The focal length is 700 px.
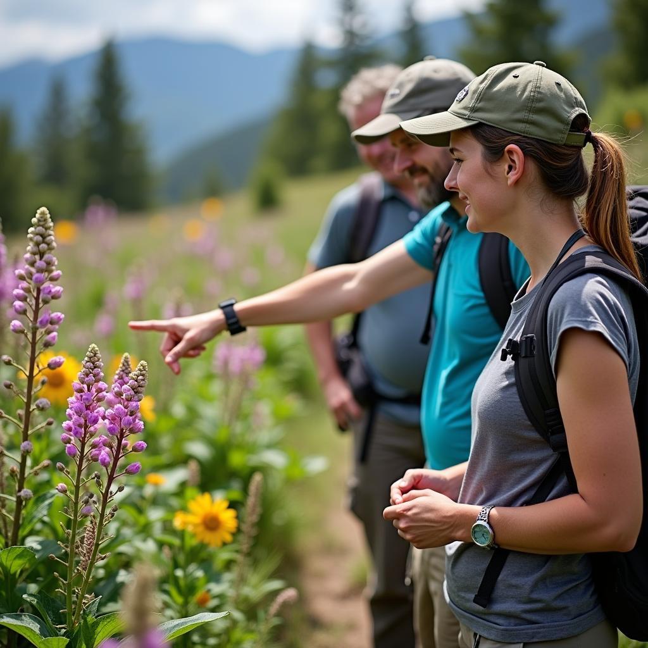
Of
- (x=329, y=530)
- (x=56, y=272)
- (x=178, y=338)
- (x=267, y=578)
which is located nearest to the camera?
(x=56, y=272)

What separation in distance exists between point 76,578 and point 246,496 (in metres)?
2.28

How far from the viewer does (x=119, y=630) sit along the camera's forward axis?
6.42 ft

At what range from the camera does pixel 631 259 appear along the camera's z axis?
1.84m

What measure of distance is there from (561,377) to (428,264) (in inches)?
47.9

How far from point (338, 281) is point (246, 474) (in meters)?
2.48

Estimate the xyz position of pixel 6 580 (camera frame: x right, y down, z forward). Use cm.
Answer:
(-101, 82, 222)

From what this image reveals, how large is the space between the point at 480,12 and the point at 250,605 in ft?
123

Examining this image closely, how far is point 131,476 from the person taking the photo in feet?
11.4

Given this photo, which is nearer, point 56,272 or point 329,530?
point 56,272

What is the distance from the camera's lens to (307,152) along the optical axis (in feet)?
181

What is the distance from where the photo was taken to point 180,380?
6.04 meters

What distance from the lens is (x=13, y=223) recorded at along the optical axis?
44.0m

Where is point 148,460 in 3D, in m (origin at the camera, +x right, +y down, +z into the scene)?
(-0.98, 0.76, 3.89)

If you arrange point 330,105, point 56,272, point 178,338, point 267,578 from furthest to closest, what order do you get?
point 330,105, point 267,578, point 178,338, point 56,272

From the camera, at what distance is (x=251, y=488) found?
3.00 metres

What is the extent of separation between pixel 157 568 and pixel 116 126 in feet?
185

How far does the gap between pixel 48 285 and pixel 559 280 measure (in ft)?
4.90

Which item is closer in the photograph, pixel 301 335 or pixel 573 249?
pixel 573 249

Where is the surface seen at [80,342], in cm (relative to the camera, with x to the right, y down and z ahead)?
(-204, 16, 586)

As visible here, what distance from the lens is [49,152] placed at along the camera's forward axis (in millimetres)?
61188

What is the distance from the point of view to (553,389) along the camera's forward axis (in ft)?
5.57

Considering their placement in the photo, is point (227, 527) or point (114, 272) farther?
point (114, 272)
